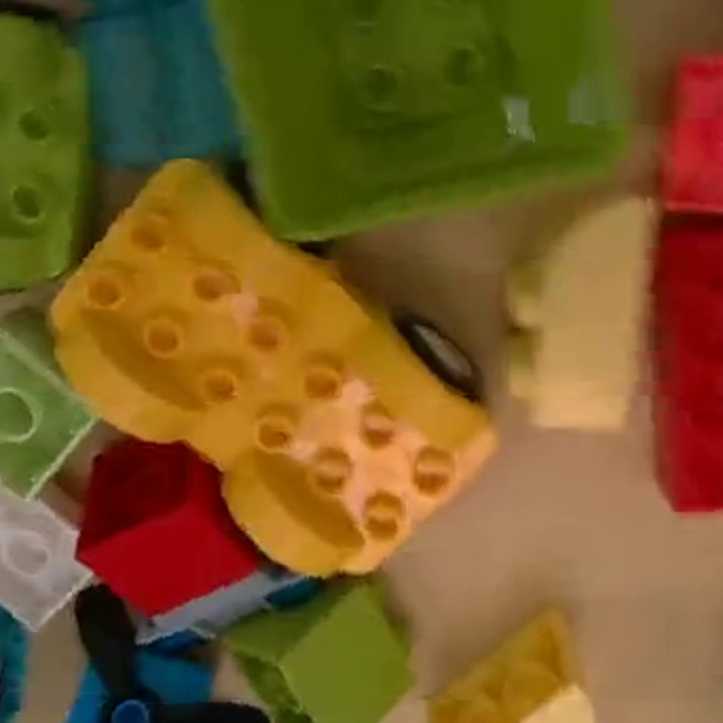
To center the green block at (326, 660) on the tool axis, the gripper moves 1.7 cm left and 8.5 cm down.
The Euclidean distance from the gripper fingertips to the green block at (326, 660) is 11.4 cm.
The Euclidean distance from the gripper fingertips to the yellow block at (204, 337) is 10.1 cm.
